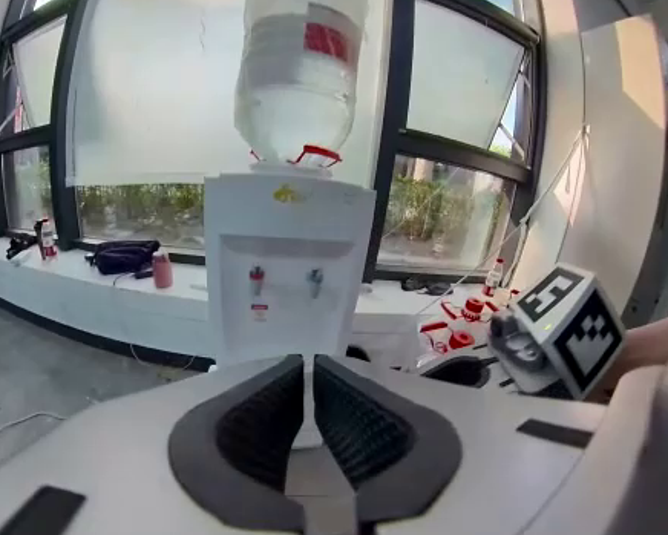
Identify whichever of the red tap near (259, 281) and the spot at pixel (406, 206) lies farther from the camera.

spot at pixel (406, 206)

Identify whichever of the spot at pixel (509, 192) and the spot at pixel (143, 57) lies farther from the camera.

spot at pixel (509, 192)

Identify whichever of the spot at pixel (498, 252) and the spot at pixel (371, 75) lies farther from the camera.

spot at pixel (498, 252)

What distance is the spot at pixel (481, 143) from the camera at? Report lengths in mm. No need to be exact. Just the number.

1024

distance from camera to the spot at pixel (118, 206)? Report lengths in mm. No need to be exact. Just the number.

890

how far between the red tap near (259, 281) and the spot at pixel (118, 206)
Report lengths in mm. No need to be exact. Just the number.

1153

